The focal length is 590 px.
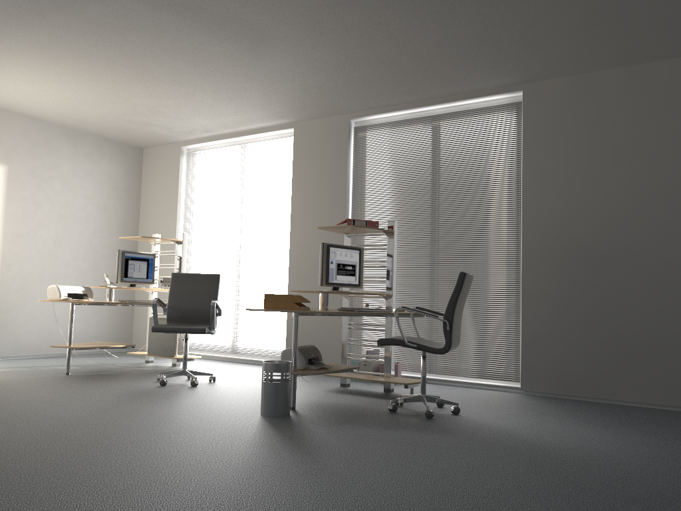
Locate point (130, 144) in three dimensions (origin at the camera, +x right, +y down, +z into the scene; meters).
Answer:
(-3.06, -1.61, 8.59)

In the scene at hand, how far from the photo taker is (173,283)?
5881 mm

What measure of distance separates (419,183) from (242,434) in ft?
12.2

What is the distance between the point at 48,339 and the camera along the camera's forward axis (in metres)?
7.50

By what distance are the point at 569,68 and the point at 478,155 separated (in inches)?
45.8

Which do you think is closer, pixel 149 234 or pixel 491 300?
pixel 491 300

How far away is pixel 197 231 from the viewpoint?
831 centimetres

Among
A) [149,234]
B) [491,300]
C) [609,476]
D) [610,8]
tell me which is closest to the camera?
[609,476]

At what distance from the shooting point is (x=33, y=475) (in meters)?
2.60

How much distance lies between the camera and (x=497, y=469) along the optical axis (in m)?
2.93

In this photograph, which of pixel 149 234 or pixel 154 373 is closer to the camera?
pixel 154 373

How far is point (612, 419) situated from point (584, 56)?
119 inches

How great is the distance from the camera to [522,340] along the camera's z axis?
5587 mm

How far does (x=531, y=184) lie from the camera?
566 centimetres

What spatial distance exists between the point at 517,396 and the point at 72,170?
20.3 feet

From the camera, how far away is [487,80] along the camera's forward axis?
572 centimetres

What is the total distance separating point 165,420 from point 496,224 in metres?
3.66

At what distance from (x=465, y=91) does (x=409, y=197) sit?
123cm

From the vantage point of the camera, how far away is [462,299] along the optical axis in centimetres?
444

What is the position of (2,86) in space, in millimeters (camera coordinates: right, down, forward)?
(-3618, -1807, 6321)

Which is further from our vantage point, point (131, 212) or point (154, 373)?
point (131, 212)

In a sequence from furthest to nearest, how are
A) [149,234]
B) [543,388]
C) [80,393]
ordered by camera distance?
[149,234] → [543,388] → [80,393]

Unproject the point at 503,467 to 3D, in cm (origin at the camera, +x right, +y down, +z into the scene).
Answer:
(82, 107, 297)
